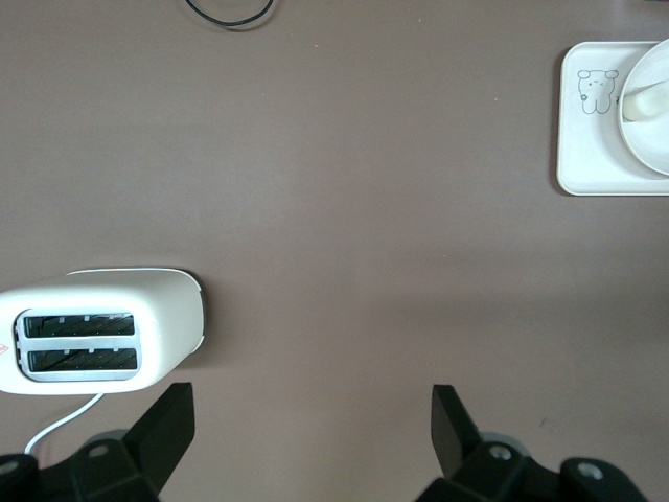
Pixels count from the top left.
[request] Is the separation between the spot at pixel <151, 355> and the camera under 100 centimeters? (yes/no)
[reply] yes
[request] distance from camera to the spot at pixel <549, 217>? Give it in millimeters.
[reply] Roughly 616 millimeters.
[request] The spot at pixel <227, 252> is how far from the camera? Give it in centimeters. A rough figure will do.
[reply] Estimated at 62 centimeters.
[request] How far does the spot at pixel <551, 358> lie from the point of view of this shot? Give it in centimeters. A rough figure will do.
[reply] That's 64 centimeters.
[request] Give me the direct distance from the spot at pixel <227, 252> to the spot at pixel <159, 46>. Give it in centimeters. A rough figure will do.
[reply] 32 centimeters
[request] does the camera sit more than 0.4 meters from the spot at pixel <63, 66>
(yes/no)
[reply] yes
